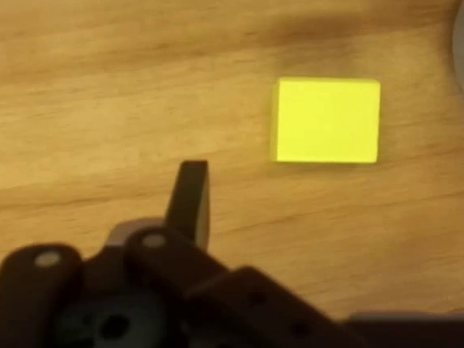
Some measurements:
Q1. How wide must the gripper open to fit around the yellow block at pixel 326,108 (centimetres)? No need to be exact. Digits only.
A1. 3

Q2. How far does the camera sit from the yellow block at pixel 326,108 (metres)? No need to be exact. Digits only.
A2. 0.20

